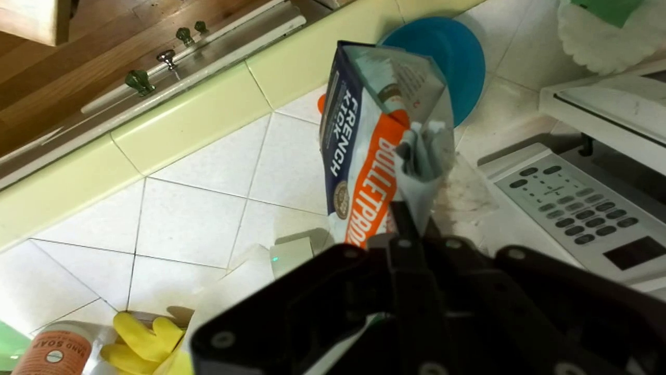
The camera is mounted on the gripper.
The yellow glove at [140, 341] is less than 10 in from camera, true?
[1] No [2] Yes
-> 1
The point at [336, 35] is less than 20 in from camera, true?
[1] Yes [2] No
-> 1
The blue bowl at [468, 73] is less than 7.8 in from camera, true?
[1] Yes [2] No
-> 2
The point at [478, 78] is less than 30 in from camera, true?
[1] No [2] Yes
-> 2
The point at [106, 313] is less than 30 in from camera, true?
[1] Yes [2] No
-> 1
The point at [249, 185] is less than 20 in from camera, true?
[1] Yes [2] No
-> 1
